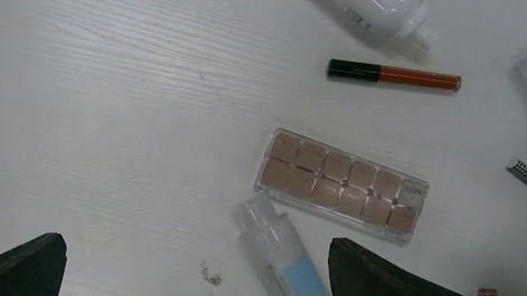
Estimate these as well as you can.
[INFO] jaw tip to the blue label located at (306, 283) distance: 18 centimeters.
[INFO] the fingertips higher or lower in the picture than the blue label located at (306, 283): Higher.
